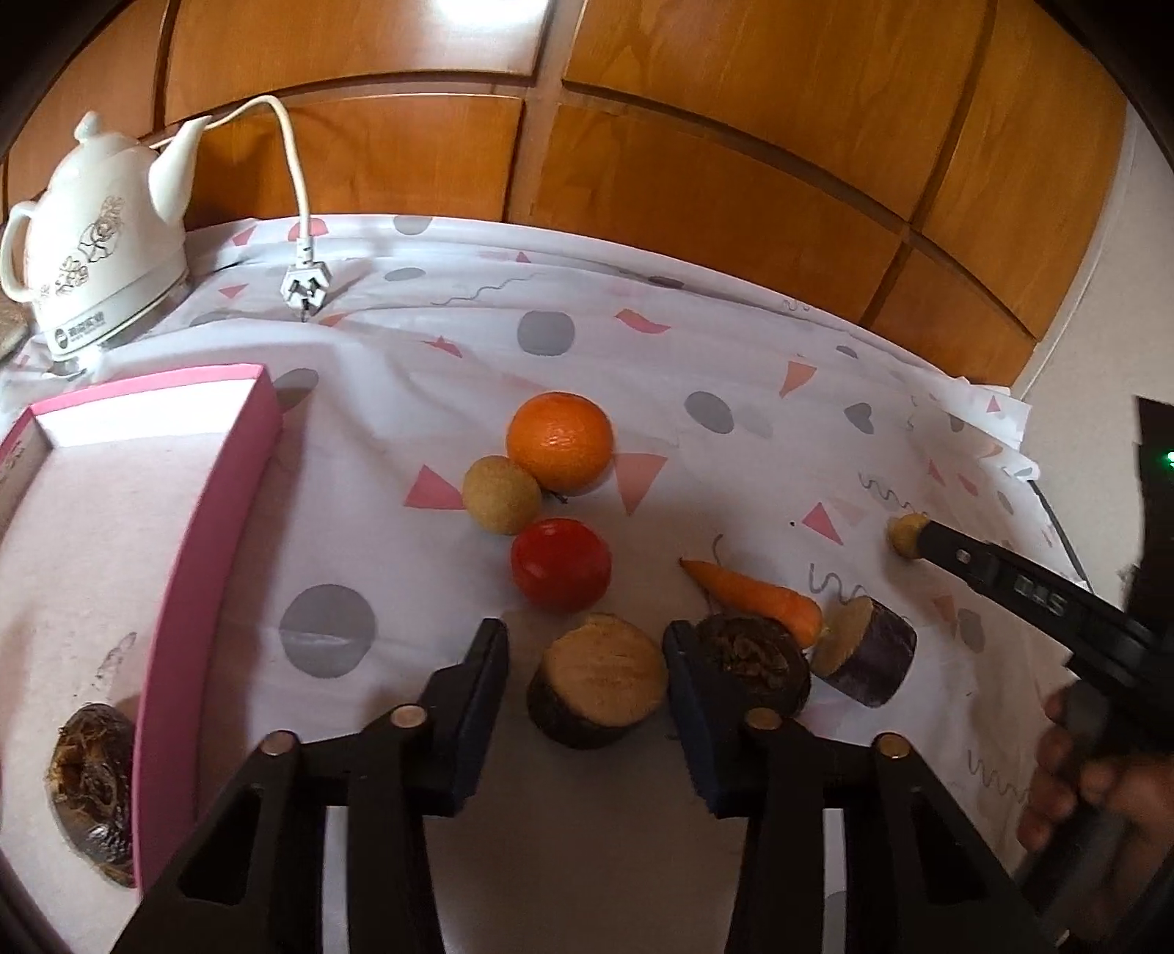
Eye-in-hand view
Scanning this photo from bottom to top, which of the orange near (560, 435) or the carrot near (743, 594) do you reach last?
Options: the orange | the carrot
the orange
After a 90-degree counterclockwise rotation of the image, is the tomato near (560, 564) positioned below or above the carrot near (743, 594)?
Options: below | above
below
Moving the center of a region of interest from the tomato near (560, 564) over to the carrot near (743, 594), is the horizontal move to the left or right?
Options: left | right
right
